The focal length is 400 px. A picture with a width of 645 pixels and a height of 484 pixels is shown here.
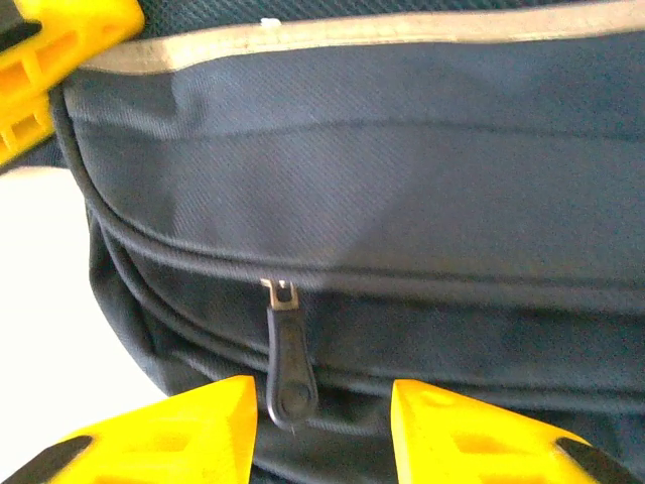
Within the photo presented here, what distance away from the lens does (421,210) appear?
0.082 metres

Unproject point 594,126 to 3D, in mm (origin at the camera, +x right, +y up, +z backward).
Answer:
(57, 25, -82)

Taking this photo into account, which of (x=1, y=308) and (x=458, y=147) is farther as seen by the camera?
(x=1, y=308)

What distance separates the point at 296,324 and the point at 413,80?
6.3cm

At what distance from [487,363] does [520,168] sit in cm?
4.7

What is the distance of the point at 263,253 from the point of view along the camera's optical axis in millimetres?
89

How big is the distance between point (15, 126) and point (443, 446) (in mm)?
121

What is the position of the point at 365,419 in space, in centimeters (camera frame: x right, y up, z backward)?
(1.2, -4.7, -10.7)

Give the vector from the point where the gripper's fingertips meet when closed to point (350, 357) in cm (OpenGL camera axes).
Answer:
(0.7, 0.6, -1.2)

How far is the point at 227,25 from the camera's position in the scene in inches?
3.74

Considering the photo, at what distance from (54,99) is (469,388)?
128mm

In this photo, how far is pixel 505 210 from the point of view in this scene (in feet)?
0.264

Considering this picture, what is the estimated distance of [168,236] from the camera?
95 mm

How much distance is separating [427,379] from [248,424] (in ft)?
0.148

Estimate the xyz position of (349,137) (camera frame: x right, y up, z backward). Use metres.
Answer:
(0.006, 0.023, -0.085)

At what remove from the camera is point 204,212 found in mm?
94

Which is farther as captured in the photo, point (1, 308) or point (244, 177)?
point (1, 308)

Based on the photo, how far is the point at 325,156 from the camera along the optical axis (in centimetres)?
8.6

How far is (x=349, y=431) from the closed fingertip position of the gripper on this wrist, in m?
0.022

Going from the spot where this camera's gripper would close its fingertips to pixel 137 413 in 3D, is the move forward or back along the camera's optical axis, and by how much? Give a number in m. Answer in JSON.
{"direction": "back", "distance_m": 0.022}

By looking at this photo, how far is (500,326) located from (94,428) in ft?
0.292

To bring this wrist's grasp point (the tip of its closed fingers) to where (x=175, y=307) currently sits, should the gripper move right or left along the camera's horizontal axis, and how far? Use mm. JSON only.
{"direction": "left", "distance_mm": 43}

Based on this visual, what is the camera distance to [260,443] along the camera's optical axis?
114 mm

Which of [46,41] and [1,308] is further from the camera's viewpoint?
[1,308]

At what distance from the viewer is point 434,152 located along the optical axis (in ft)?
0.272
